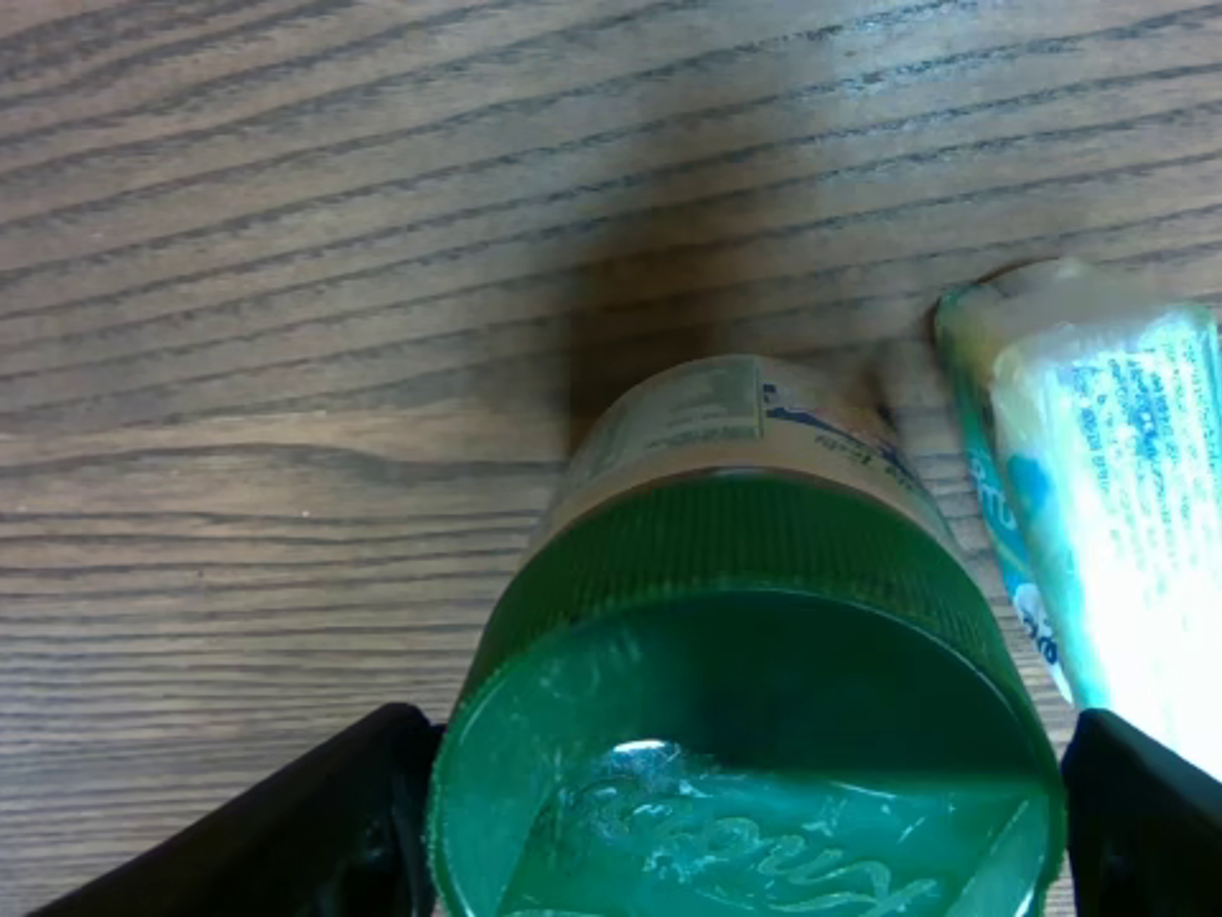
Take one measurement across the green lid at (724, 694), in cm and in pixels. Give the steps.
Physical size ≈ 5.3 cm
Edges: (464, 694), (1024, 694)
Size in pixels = 1024 - 464 = 560 px
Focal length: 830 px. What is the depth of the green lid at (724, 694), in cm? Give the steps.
Depth = focal length · physical size / size in pixels = 830 · 5.3 / 560 = 7.9 cm
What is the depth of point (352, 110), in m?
0.137
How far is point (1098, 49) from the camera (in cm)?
13.3
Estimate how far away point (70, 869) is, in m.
0.196
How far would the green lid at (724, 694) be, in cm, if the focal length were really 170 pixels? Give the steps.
Depth = focal length · physical size / size in pixels = 170 · 5.3 / 560 = 1.6 cm
